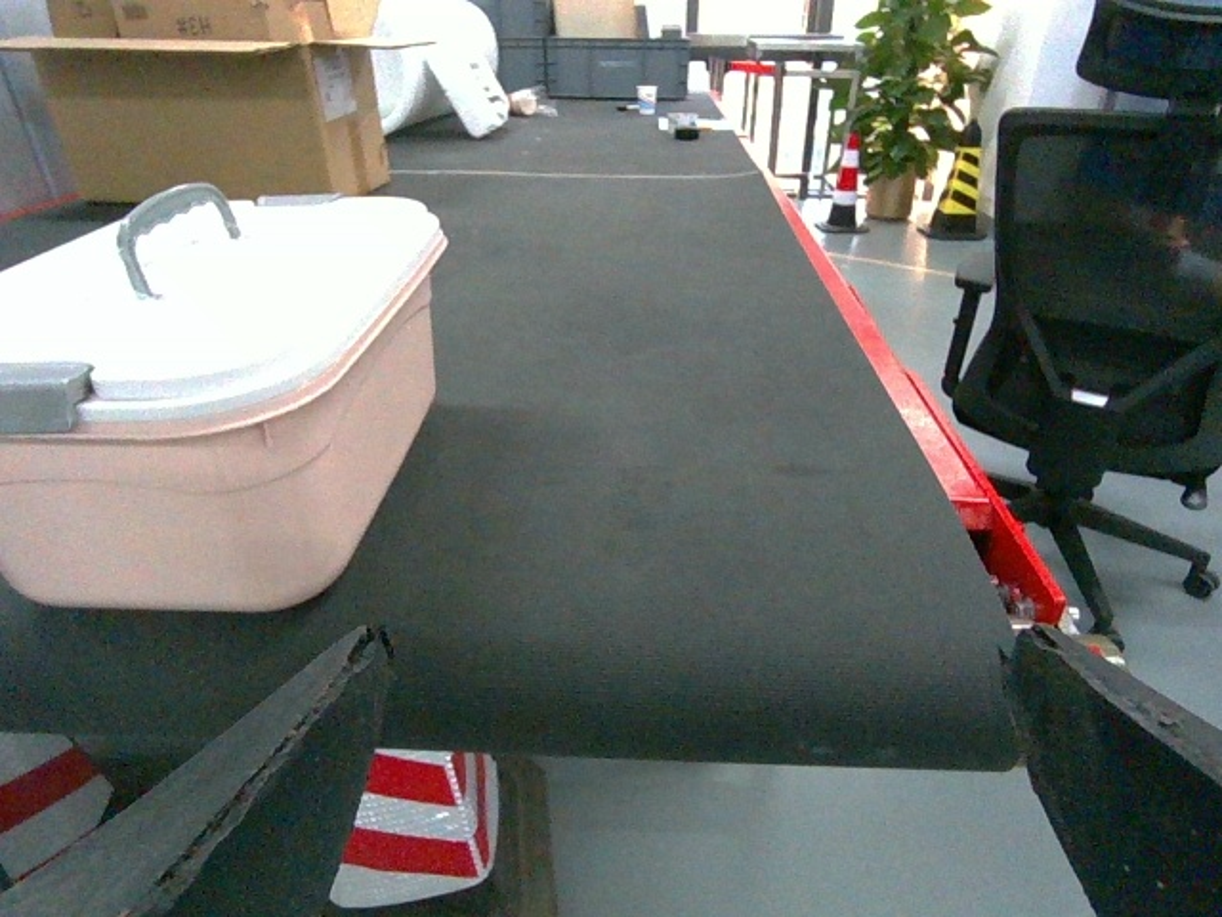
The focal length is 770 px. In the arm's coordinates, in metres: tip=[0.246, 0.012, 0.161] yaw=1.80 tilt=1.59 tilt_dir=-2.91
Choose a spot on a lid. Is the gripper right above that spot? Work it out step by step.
Lid: at (235, 291)
Going straight down, the gripper lands: below the image
Error right in the image ~ -0.228 m
Error up in the image ~ 0.343 m
Image right, in the arm's axes = (cos(yaw), sin(yaw)) = (cos(1.80), sin(1.80)) = (-0.227, 0.974)
Image up, in the arm's axes = (-sin(yaw), cos(yaw)) = (-0.974, -0.227)
Move = error right * image right + error up * image up = -0.228 * (-0.227, 0.974) + 0.343 * (-0.974, -0.227) = (-0.282, -0.300) m
Goal = tip + move = (0.246, 0.012) + (-0.282, -0.300) = (-0.036, -0.288) m
Distance to move = sqrt((-0.282)**2 + (-0.300)**2) = 0.412 m
Lined up (within 0.02 m)? 0.412 >= 0.02, so no
